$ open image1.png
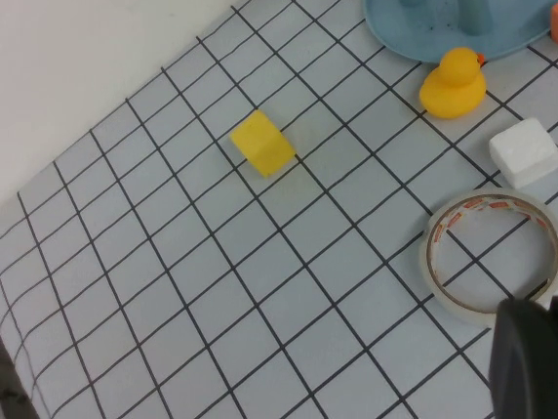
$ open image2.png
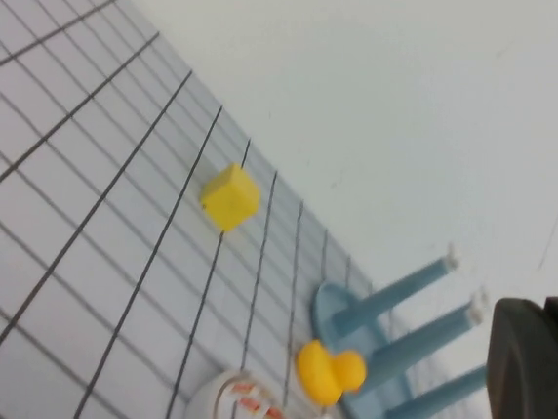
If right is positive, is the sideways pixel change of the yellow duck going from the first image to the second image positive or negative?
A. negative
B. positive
A
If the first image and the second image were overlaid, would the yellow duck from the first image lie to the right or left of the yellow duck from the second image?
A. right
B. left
A
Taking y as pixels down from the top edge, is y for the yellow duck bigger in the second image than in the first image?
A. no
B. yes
B
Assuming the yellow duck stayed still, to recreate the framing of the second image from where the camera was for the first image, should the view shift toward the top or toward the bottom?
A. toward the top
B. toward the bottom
A
